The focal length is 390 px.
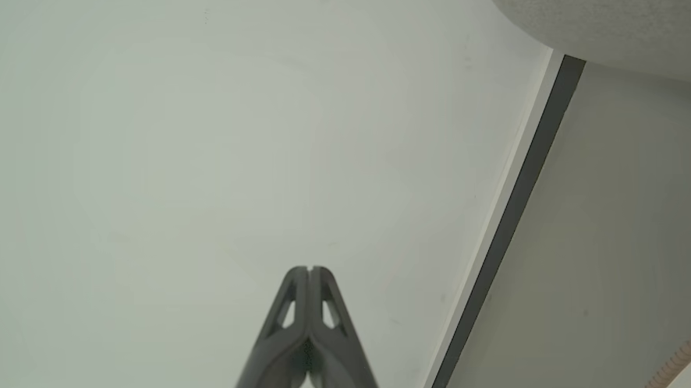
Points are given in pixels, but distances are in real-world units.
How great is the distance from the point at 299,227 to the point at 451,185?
0.296 metres

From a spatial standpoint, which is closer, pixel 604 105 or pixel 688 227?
pixel 688 227

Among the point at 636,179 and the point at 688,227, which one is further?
the point at 636,179

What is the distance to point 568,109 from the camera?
709 millimetres

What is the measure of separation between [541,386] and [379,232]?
40.9cm

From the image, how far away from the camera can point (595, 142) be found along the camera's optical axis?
2.118 feet

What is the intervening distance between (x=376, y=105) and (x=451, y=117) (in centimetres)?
13.2

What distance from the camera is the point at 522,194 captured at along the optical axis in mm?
765

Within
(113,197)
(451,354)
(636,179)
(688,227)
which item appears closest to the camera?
(688,227)

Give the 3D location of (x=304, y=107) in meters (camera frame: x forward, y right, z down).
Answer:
(0.649, -0.069, -0.140)

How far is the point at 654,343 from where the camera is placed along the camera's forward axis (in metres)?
0.493

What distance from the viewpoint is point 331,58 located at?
62.6 cm

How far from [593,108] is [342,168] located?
41.2 cm

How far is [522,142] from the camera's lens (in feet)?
2.349

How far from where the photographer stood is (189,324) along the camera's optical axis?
31.36 inches

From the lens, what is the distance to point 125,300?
748mm

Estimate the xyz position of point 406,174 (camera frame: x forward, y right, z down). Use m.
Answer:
(0.723, 0.110, -0.033)

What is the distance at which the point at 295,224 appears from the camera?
73.3cm

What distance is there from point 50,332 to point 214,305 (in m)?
0.373

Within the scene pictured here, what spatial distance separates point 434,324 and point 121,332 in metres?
0.720

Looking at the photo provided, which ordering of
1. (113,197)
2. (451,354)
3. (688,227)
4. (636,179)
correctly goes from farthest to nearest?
(451,354) → (113,197) → (636,179) → (688,227)

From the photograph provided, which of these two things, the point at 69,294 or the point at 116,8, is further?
the point at 69,294

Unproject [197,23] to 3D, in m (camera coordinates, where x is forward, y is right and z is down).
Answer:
(0.580, -0.216, -0.247)
